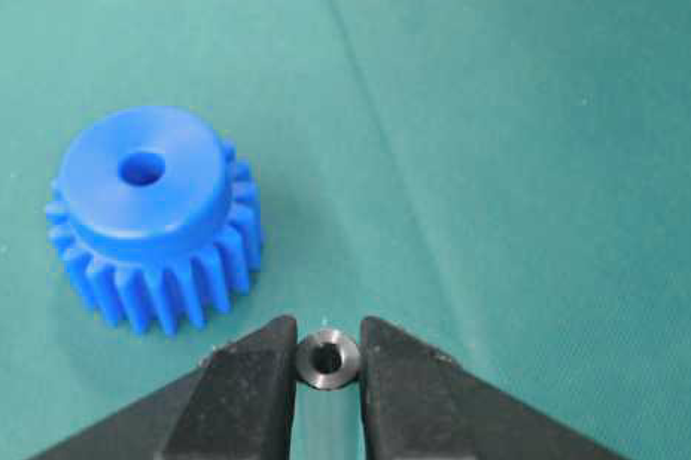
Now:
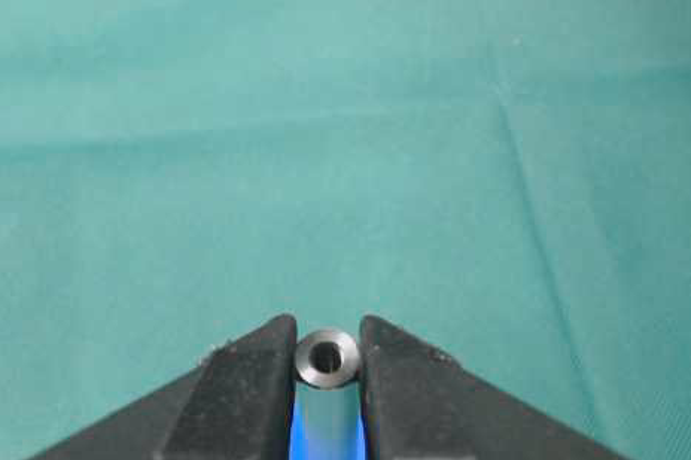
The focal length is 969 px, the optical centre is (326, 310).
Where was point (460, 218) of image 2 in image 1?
[269, 2]
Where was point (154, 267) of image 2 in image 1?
[4, 62]
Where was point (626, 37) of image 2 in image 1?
out of view
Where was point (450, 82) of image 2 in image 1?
out of view
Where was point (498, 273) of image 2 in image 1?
[301, 40]
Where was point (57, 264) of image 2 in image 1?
out of view
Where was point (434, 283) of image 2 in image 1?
[247, 52]
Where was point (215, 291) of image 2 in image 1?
[58, 75]
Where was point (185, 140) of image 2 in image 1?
out of view
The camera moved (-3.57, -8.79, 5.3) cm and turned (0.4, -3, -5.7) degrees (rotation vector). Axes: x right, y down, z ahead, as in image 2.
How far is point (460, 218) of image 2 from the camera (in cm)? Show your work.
Same point in image 1: (269, 2)
Lens distortion: small
Corrected for the turn = (269, 2) rotated by (-0.4, 3, 5.7) degrees = (350, 8)
Parallax in y = 8 − 218 = -210 px
Pixels from centre = 8 − 310 = -302 px
Depth = (focal length × move down − pixels from centre × move ahead) ÷ parallax = (969 × (-8.79) − (-302) × 5.3) ÷ (-210) = (-8517.51 − (-1600.6)) ÷ (-210) = -6916.91 ÷ (-210) = 32.9 cm
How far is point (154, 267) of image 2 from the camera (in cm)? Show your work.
Same point in image 1: (4, 62)
Lens distortion: small
Corrected for the turn = (4, 62) rotated by (-0.4, 3, 5.7) degrees = (85, 45)
Parallax in y = 45 − 267 = -222 px
Pixels from centre = 45 − 310 = -265 px
Depth = (focal length × move down − pixels from centre × move ahead) ÷ parallax = (969 × (-8.79) − (-265) × 5.3) ÷ (-222) = (-8517.51 − (-1404.5)) ÷ (-222) = -7113.01 ÷ (-222) = 32.0 cm
